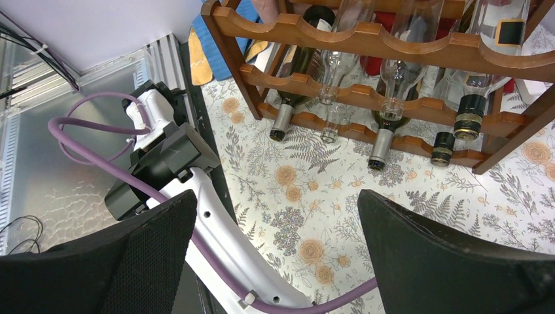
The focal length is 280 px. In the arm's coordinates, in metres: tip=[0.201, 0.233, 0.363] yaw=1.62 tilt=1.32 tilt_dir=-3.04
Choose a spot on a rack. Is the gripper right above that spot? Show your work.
Rack: at (459, 52)
Spot straight below the gripper: (323, 260)
Gap right in the picture ≈ 0.168 m
Gap up in the picture ≈ 0.174 m
Picture right, in the arm's axes = (cos(yaw), sin(yaw)) = (cos(1.62), sin(1.62)) = (-0.049, 0.999)
Picture up, in the arm's axes = (-sin(yaw), cos(yaw)) = (-0.999, -0.049)
Move = gap right * picture right + gap up * picture up = 0.168 * (-0.049, 0.999) + 0.174 * (-0.999, -0.049) = (-0.182, 0.159) m
Goal = tip + move = (0.201, 0.233) + (-0.182, 0.159) = (0.019, 0.392) m
Distance to move = sqrt((-0.182)^2 + 0.159^2) = 0.242 m
Lined up (within 0.02 m)? 0.242 >= 0.02, so no
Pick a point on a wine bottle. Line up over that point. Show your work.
Wine bottle: at (500, 16)
Spot straight below the gripper: (323, 260)
Gap right in the picture ≈ 0.265 m
Gap up in the picture ≈ 0.280 m
Picture right, in the arm's axes = (cos(yaw), sin(yaw)) = (cos(1.62), sin(1.62)) = (-0.049, 0.999)
Picture up, in the arm's axes = (-sin(yaw), cos(yaw)) = (-0.999, -0.049)
Move = gap right * picture right + gap up * picture up = 0.265 * (-0.049, 0.999) + 0.280 * (-0.999, -0.049) = (-0.293, 0.251) m
Goal = tip + move = (0.201, 0.233) + (-0.293, 0.251) = (-0.092, 0.484) m
Distance to move = sqrt((-0.293)^2 + 0.251^2) = 0.386 m
Lined up before moving (within 0.02 m)? 0.386 >= 0.02, so no
